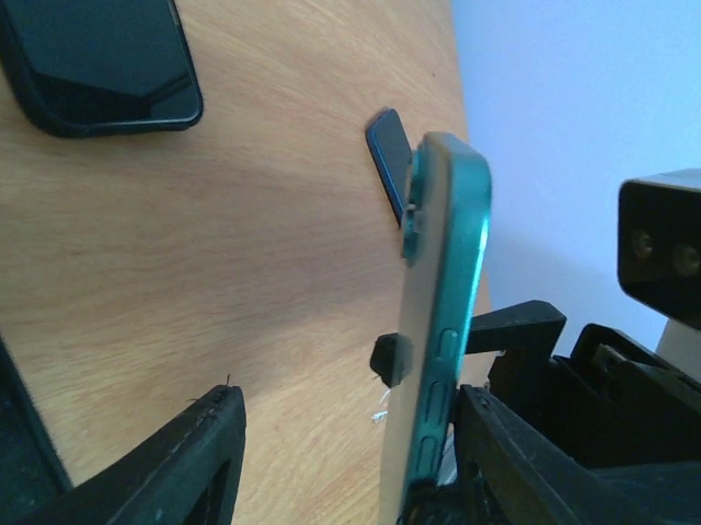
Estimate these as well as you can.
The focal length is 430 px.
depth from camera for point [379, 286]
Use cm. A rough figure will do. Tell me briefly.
From the lens, point [379, 286] is about 36 centimeters away.
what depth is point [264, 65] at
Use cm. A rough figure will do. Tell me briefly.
The camera is separated from point [264, 65] by 26 centimeters.
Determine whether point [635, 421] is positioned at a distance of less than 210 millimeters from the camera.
Yep
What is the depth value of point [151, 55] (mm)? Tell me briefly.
Seen from the camera, point [151, 55] lies at a depth of 179 millimeters.
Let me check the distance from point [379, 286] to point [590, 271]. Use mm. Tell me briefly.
Measured point to point, point [379, 286] and point [590, 271] are 425 millimeters apart.
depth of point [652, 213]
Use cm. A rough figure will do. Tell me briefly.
Seen from the camera, point [652, 213] lies at a depth of 13 centimeters.
